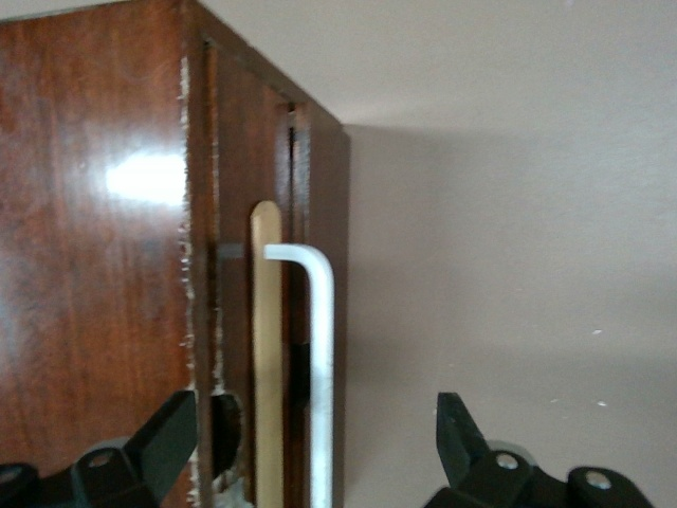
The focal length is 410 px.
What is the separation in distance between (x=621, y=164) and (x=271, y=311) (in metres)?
0.27

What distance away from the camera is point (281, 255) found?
19.6 centimetres

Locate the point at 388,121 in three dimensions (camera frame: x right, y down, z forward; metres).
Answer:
(0.038, -0.111, 0.330)

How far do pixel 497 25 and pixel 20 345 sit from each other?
35.3 cm

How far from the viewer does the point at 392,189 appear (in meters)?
0.33

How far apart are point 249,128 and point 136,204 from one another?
0.200 ft

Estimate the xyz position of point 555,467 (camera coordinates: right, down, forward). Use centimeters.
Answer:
(16.8, 16.3, 31.8)

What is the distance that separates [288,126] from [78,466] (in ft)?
0.59

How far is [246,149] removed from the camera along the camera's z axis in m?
0.18

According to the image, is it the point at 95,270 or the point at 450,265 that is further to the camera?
the point at 450,265

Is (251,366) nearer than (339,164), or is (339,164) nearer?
(251,366)

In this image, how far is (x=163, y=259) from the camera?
0.15 metres

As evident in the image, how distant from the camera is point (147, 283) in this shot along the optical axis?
0.15 metres

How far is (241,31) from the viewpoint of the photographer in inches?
13.97

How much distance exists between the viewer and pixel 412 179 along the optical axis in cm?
32.9

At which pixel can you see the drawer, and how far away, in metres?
(238, 319), 0.179 metres

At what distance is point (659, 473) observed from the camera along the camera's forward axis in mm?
299

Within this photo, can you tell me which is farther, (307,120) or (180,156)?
(307,120)
